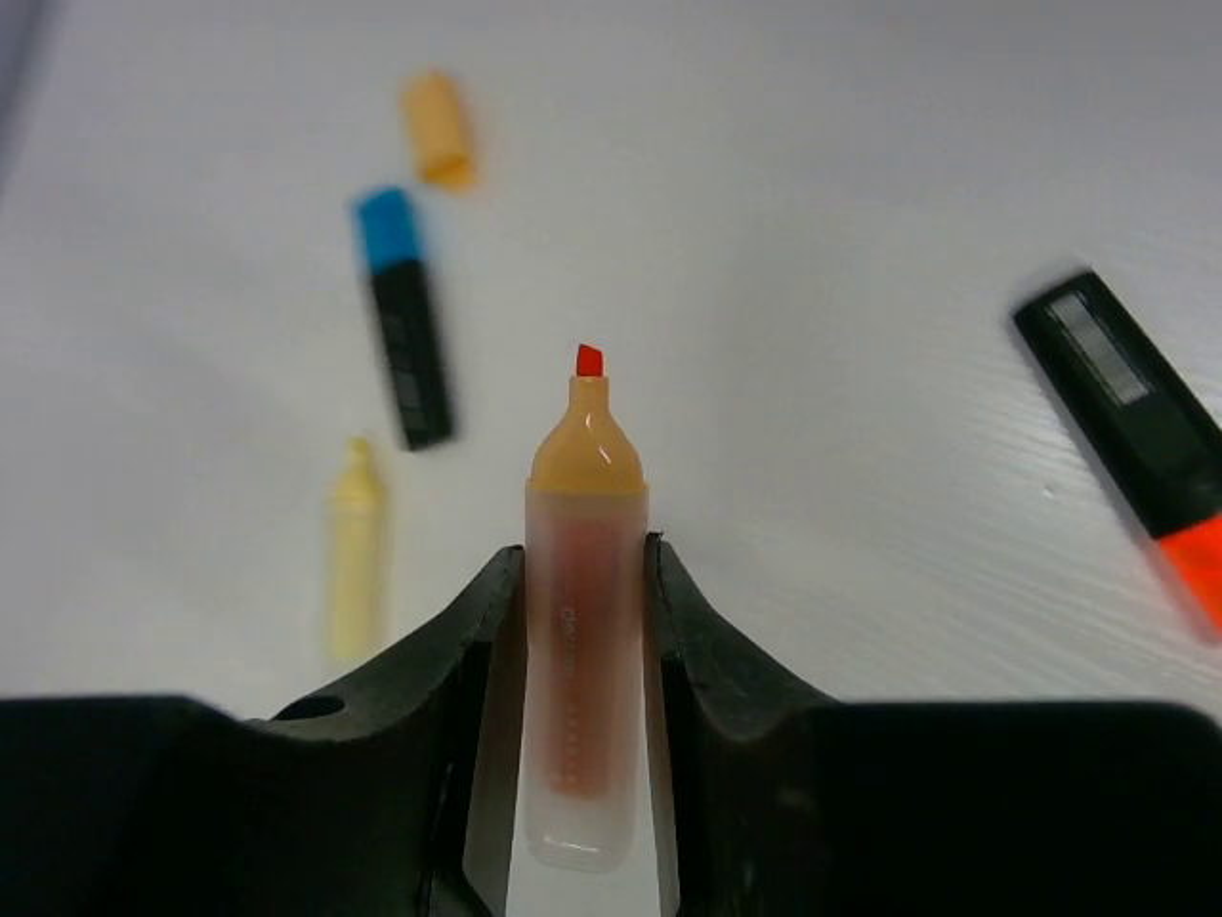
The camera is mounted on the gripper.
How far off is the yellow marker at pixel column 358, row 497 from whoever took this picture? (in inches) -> It's about 11.6 inches away.
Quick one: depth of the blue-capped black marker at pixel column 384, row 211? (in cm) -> Somewhere near 29.8 centimeters.
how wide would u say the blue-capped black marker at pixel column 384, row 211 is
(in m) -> I'd say 0.022 meters.
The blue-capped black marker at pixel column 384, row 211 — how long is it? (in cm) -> Approximately 10.6 centimeters.
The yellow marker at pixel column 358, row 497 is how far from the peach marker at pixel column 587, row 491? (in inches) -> Around 7.3 inches.
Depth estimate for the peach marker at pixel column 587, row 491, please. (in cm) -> Approximately 13.8 centimeters.
